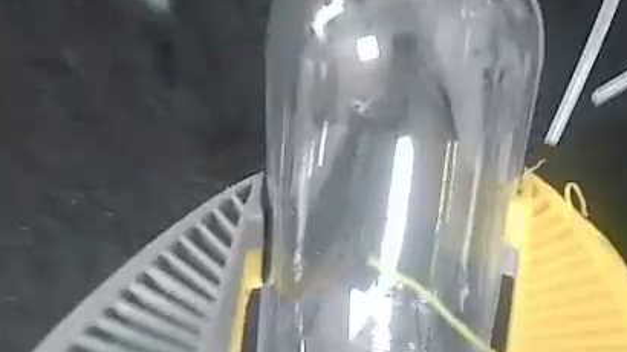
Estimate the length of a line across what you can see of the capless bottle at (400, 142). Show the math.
Physical span ≈ 4.6 cm
Edge pixels: (267, 138), (527, 146)
Span in pixels = √((527 − 267)² + (146 − 138)²) = 260 px
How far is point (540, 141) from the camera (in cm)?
17.7
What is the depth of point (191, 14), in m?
0.167
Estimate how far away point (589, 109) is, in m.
0.174
